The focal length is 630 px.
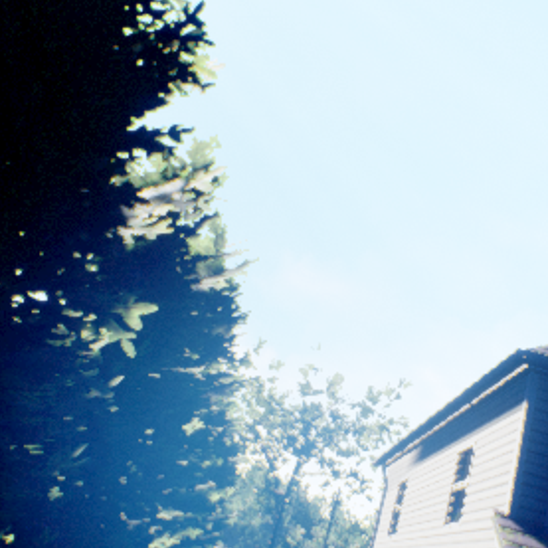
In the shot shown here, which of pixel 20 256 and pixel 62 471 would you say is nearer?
pixel 62 471

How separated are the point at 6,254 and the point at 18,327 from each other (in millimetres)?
640

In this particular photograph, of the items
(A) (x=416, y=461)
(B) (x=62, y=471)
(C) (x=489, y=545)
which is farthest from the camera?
(A) (x=416, y=461)

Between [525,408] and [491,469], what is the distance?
1311mm

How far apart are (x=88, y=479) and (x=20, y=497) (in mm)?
5036

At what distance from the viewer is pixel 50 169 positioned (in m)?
5.13

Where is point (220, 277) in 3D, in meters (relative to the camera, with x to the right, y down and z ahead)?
(-0.92, 0.15, 12.02)

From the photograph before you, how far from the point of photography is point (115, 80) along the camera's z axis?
558 cm

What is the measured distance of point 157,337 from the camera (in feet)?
36.5

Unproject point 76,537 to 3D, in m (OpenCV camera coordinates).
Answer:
(-2.92, 3.96, 9.44)

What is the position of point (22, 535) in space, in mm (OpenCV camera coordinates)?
(-3591, 3820, 9268)

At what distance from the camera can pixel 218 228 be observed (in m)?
18.2

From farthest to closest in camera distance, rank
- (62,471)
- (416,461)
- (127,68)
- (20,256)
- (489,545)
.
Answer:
(416,461), (489,545), (127,68), (20,256), (62,471)

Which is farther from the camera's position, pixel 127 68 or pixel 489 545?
pixel 489 545

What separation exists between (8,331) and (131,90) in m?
2.24

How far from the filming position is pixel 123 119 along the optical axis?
521 cm

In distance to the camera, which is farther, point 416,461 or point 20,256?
point 416,461

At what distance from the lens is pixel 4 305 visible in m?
4.59

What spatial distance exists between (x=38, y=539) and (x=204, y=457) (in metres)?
13.2

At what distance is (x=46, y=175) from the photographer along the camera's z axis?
207 inches

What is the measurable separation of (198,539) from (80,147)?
74.4ft

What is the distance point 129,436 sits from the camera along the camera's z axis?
9.92 metres

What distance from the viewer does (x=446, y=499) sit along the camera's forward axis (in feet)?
37.6
